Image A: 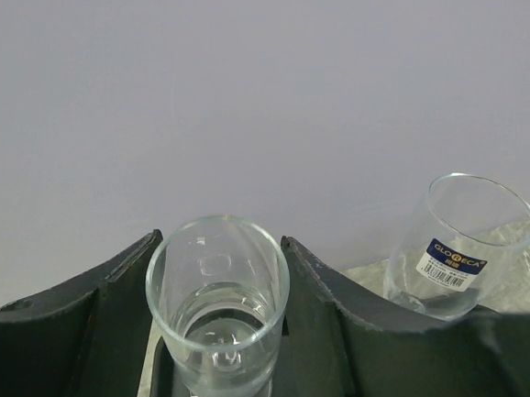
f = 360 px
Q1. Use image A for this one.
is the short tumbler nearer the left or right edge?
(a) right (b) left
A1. (a) right

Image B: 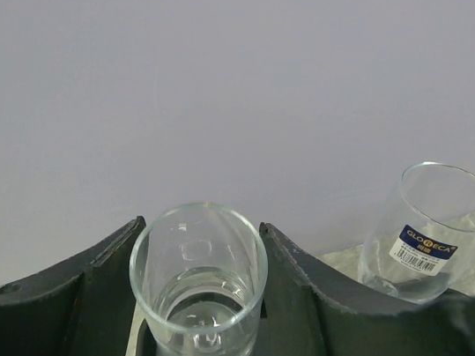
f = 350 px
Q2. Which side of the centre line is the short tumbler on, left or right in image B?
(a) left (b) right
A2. (b) right

